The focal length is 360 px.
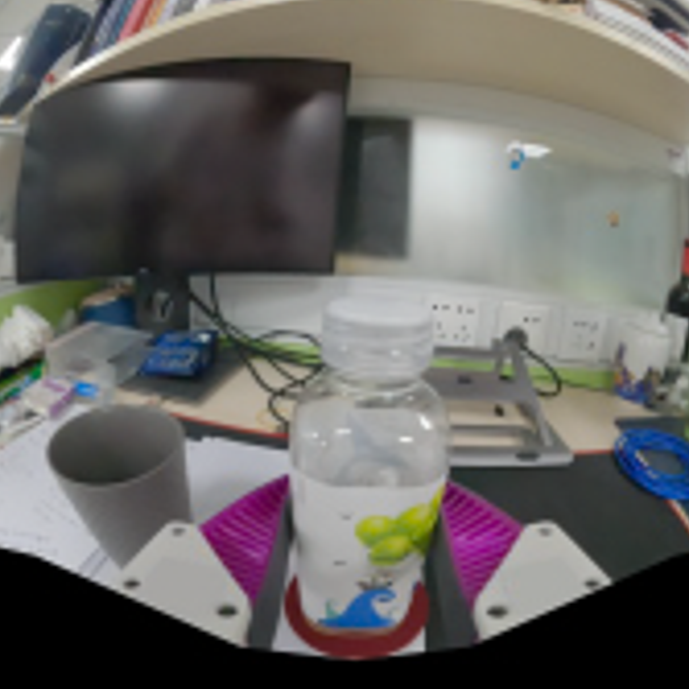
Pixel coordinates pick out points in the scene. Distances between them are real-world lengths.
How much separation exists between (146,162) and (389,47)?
0.36 meters

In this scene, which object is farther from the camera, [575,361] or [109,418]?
[575,361]

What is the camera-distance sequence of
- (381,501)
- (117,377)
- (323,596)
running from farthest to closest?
(117,377)
(323,596)
(381,501)

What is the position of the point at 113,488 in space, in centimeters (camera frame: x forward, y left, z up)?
(12.2, 10.0, -6.3)

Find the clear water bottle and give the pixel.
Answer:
(373, 460)

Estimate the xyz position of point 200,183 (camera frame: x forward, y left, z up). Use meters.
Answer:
(0.423, 0.196, 0.214)

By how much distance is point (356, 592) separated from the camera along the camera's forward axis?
12.2 centimetres

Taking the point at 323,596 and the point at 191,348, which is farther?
the point at 191,348

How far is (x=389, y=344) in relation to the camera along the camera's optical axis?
10.3 cm

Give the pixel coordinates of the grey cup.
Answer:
(121, 484)

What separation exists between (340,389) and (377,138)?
0.50 meters

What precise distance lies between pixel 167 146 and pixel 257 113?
134mm

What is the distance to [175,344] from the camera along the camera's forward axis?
19.43 inches

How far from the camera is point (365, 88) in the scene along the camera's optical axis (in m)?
0.45

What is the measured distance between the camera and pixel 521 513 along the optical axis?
25.4cm

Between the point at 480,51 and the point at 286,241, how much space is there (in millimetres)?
370

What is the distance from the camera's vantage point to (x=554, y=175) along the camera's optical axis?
1.484ft

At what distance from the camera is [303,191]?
450mm

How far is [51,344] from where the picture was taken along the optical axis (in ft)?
1.28
